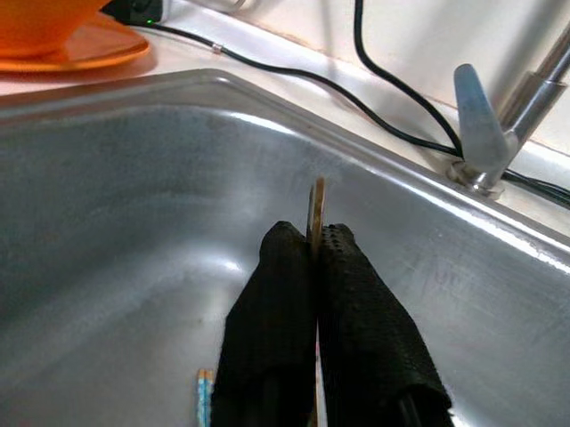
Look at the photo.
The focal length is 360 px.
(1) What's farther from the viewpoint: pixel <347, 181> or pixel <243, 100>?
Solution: It would be pixel <243, 100>.
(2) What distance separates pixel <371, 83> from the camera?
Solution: 35.3cm from the camera.
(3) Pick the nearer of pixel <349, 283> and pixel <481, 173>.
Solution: Pixel <349, 283> is the nearer one.
